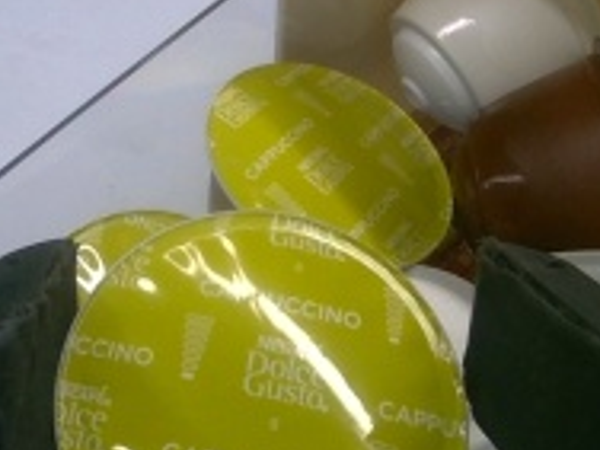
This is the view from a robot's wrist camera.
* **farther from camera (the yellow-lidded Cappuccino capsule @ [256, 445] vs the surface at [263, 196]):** the surface at [263, 196]
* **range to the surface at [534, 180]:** 0.133 m
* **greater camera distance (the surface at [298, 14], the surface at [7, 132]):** the surface at [7, 132]
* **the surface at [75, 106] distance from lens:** 0.353 m
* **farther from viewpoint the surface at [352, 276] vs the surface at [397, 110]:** the surface at [397, 110]
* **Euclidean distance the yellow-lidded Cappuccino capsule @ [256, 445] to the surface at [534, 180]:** 0.079 m
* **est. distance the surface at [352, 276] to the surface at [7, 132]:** 0.296 m
